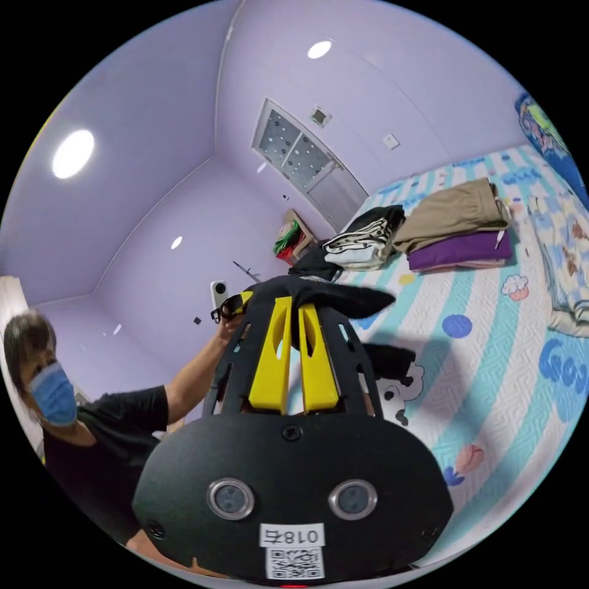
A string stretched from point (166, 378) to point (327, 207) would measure three hundred eighty-six centimetres.
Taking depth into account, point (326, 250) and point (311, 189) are one hundred sixty-eight centimetres apart.
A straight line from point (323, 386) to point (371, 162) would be one hundred eighty-two centimetres long.
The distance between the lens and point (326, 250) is eighty-eight centimetres.
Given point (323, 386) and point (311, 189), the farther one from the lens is point (311, 189).
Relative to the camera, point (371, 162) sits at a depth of one hundred eighteen centimetres.
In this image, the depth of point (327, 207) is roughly two hundred sixteen centimetres.
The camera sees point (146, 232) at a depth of two hundred twenty-six centimetres.
